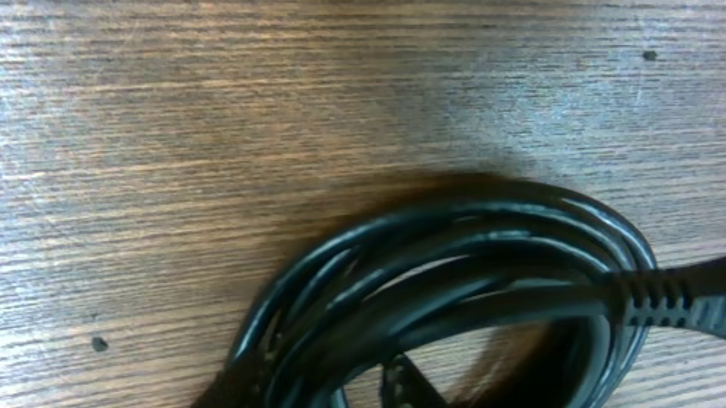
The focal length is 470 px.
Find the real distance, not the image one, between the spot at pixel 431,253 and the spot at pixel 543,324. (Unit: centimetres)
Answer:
Approx. 5.2 cm
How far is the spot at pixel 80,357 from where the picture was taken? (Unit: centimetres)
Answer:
Approx. 9.6 cm
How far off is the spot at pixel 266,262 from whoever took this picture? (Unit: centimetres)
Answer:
Approx. 10.2 cm
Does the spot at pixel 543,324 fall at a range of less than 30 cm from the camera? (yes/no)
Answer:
Yes
